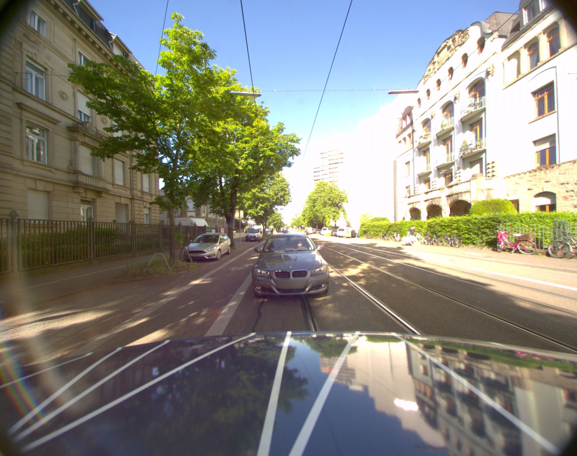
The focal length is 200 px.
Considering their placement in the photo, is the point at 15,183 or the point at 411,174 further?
the point at 411,174

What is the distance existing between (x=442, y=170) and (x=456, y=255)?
1515cm

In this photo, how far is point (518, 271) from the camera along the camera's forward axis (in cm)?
736

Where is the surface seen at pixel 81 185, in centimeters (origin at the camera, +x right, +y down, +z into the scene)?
(-1436, -307, 1395)

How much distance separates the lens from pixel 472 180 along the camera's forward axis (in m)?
16.5

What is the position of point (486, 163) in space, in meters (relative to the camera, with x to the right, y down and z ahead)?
(16.52, -5.61, 17.00)

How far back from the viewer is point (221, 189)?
17.1 m

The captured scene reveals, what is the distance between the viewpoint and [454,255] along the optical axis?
36.3ft

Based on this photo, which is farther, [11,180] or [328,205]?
[328,205]

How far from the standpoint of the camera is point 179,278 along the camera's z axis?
7.27 meters

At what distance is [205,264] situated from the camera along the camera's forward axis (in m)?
10.6

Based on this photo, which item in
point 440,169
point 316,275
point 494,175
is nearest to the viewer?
point 316,275

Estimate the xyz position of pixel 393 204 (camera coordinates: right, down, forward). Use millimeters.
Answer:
(18825, -4589, 36556)

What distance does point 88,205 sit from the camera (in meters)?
15.4

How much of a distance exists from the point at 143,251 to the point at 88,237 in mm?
2857

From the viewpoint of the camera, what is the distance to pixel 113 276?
7630mm

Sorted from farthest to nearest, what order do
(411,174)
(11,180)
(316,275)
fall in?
(411,174)
(11,180)
(316,275)

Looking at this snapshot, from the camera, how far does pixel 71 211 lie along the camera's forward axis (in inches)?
544

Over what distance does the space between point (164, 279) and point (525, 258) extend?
1539 centimetres

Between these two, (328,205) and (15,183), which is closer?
(15,183)

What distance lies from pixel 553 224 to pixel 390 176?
2924 centimetres

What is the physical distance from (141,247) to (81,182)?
23.7 feet

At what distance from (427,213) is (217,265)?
2259cm
